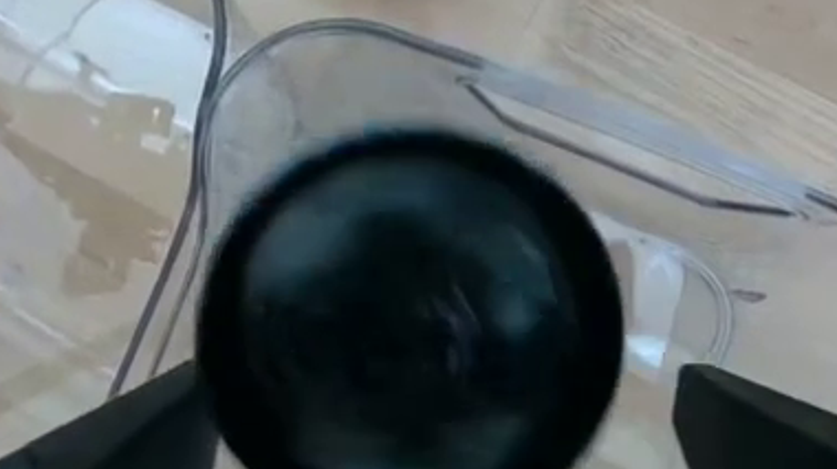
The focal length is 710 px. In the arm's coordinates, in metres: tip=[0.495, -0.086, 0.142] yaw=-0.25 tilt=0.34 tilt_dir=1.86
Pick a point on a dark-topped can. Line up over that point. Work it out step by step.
Dark-topped can: pixel (415, 331)
Where the gripper would land: (452, 380)
Error right in the image ≈ -0.003 m
Error up in the image ≈ 0.009 m
Image right, in the arm's axes = (cos(yaw), sin(yaw)) = (cos(-0.25), sin(-0.25)) = (0.969, -0.247)
Image up, in the arm's axes = (-sin(yaw), cos(yaw)) = (0.247, 0.969)
Move = error right × image right + error up × image up = -0.003 × (0.969, -0.247) + 0.009 × (0.247, 0.969) = (-0.001, 0.009) m
New position = tip + move = (0.495, -0.086) + (-0.001, 0.009) = (0.494, -0.077) m
Distance to move = √((-0.001)² + 0.009²) = 0.009 m
Lined up before the move (within 0.02 m)? 0.009 < 0.02, so yes
